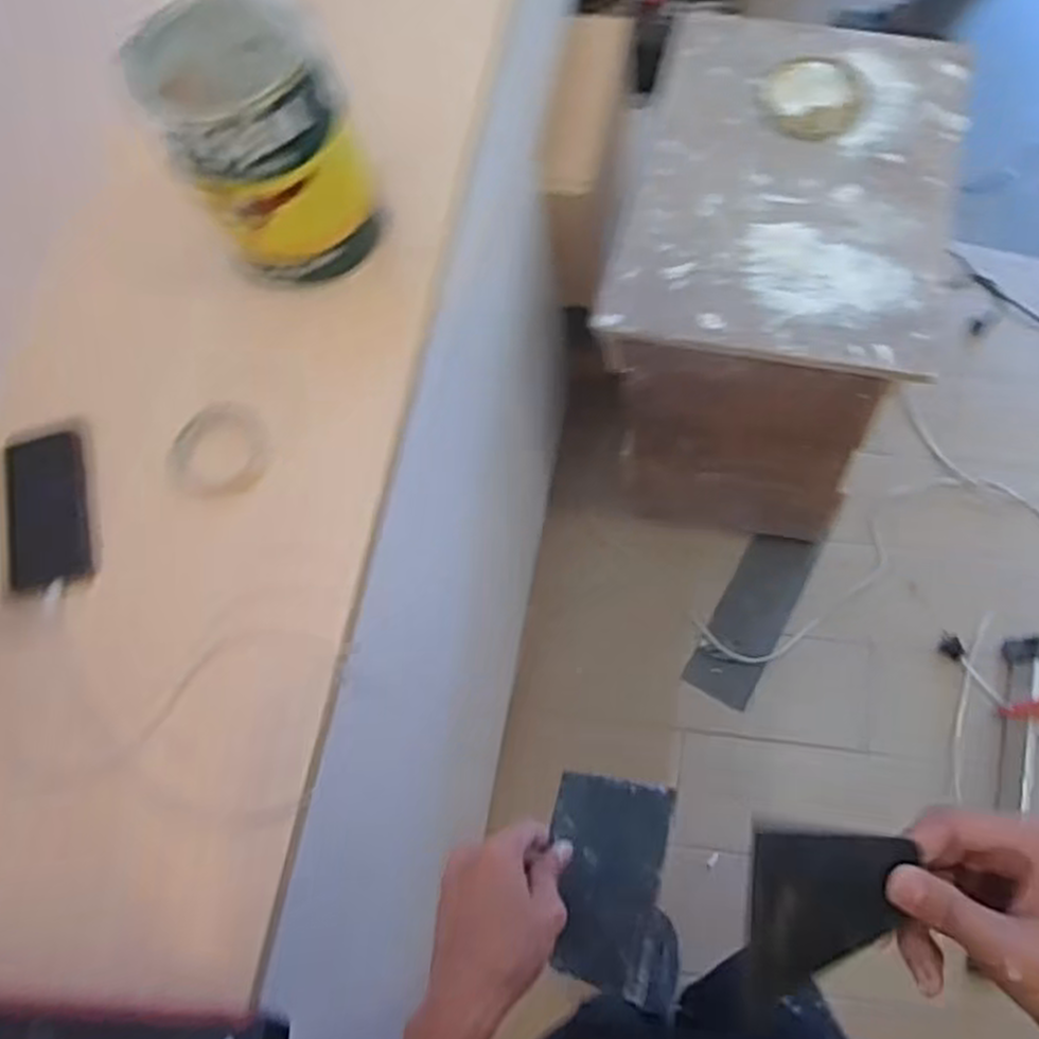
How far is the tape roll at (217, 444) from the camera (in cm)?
80.1
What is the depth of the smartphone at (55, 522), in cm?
79.1
